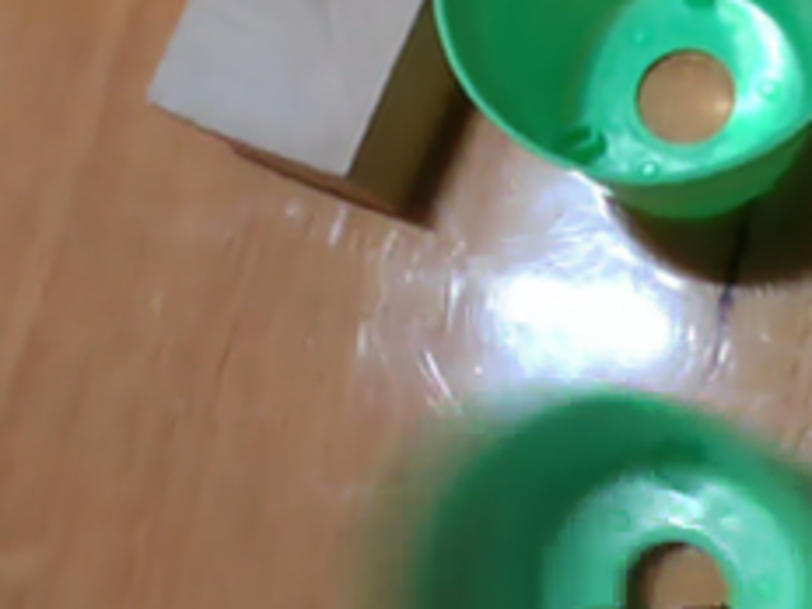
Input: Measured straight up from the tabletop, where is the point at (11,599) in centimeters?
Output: roughly 0.0cm
